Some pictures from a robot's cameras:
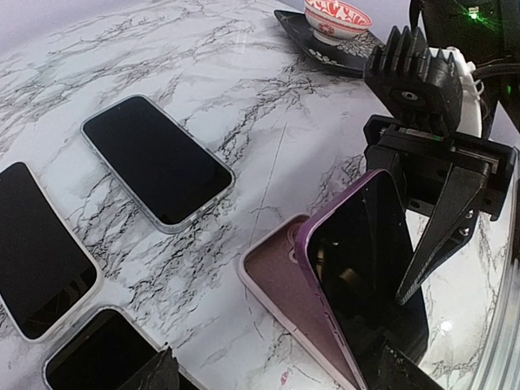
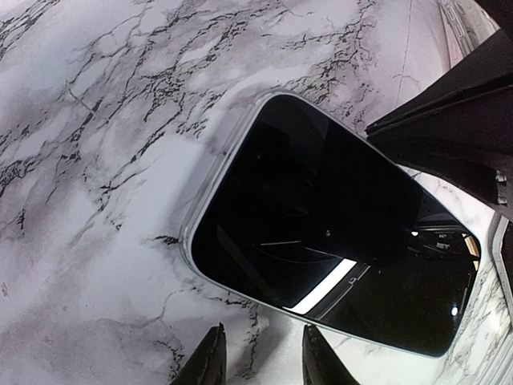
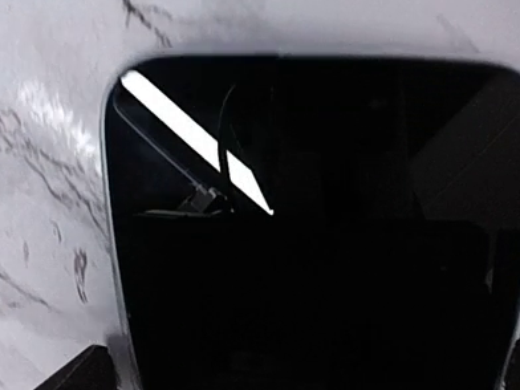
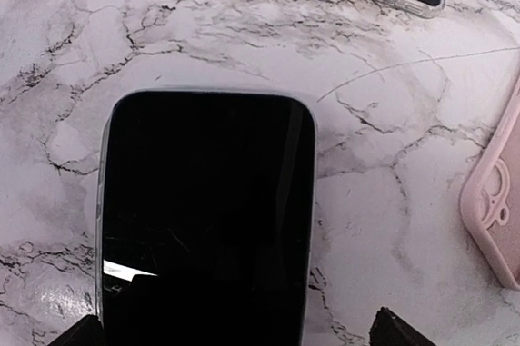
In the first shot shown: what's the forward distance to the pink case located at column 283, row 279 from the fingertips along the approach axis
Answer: Approx. 105 millimetres.
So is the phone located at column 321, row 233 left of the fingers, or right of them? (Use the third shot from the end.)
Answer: My answer: right.
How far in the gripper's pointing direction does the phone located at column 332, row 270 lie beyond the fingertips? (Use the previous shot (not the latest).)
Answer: Approximately 8 millimetres.
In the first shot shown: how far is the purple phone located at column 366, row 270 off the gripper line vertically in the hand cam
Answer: Shift 5 millimetres up to line up.
